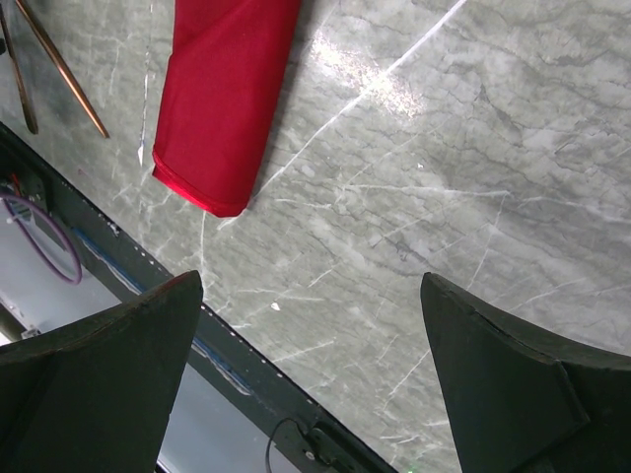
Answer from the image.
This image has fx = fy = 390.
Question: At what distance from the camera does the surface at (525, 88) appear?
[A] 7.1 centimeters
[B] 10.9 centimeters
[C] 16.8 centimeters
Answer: [C]

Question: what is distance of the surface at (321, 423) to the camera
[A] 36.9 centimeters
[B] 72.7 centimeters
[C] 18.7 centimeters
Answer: [A]

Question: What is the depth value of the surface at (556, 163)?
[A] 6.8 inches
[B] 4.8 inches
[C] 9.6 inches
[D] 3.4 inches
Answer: [A]

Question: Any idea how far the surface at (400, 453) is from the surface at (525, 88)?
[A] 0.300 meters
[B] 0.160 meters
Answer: [A]

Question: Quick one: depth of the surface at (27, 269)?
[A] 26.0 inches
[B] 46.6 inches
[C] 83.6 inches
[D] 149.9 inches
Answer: [A]

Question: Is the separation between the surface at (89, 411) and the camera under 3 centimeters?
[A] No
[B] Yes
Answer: [A]

